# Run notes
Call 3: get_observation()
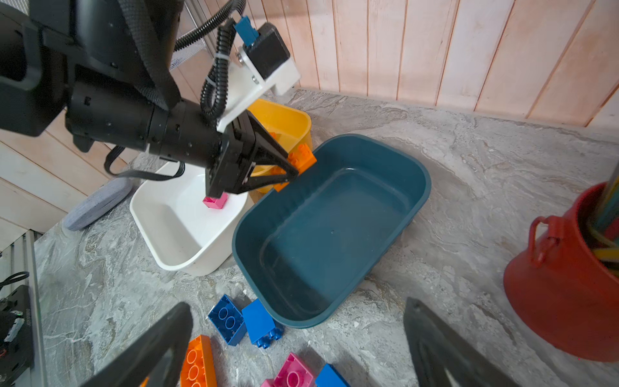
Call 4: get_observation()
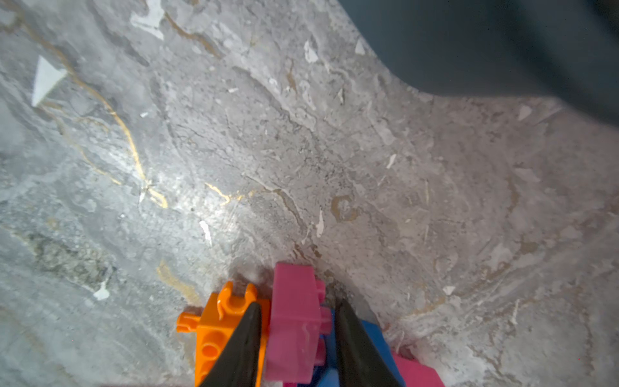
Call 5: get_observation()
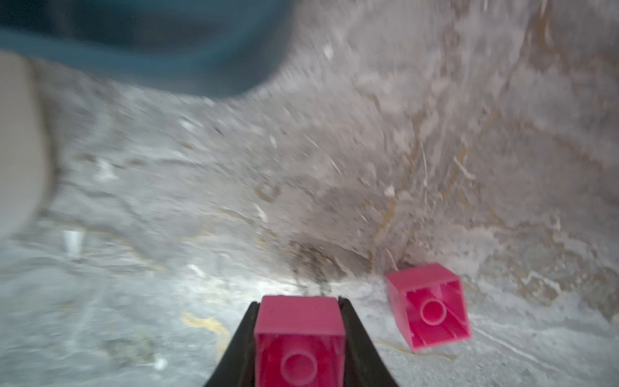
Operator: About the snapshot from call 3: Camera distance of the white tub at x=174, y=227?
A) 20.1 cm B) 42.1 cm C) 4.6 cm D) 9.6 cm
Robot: B) 42.1 cm
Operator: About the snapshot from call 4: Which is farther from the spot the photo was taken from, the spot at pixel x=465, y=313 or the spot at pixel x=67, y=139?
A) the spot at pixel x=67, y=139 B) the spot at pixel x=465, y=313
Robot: B) the spot at pixel x=465, y=313
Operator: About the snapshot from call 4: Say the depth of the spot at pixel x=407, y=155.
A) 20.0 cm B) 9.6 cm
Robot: B) 9.6 cm
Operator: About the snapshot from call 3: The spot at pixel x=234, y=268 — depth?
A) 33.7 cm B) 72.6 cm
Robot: A) 33.7 cm
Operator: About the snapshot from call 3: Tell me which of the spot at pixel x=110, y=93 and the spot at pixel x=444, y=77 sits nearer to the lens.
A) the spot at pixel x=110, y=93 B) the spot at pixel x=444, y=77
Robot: A) the spot at pixel x=110, y=93
